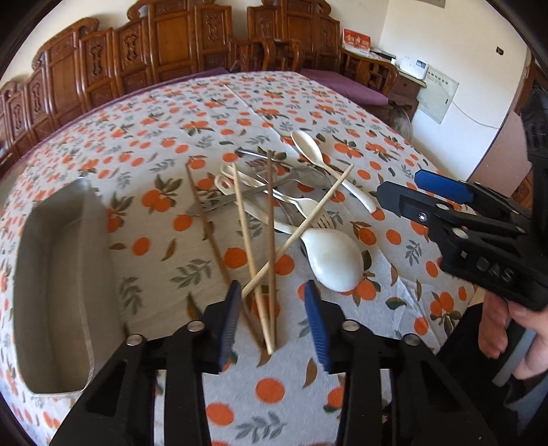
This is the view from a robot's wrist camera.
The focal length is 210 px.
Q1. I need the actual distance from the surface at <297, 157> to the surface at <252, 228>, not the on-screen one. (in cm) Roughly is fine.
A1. Approximately 13 cm.

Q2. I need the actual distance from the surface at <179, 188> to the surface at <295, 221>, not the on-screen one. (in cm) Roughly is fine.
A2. Approximately 14 cm.

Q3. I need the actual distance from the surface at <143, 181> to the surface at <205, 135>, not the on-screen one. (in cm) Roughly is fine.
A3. Approximately 12 cm.

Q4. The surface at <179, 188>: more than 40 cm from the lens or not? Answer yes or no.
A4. No.

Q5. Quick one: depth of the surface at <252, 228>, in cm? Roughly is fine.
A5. Approximately 20 cm.

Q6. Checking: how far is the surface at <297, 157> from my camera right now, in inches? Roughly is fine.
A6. Approximately 11 in.

